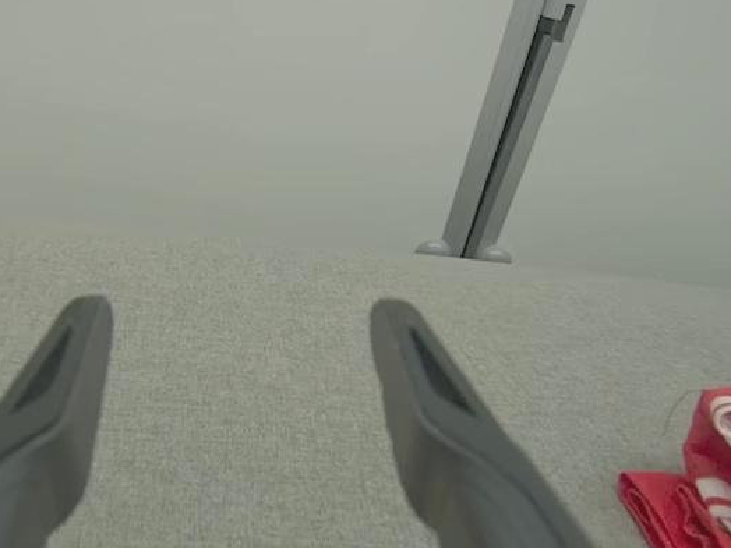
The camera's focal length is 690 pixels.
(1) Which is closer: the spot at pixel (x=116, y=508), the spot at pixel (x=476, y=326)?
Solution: spot at pixel (x=116, y=508)
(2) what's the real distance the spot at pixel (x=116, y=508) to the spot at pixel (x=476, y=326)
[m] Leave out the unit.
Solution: 0.22
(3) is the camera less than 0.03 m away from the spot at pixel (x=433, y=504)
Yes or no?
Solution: No
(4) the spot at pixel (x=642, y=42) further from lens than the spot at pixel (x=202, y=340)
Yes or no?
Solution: Yes
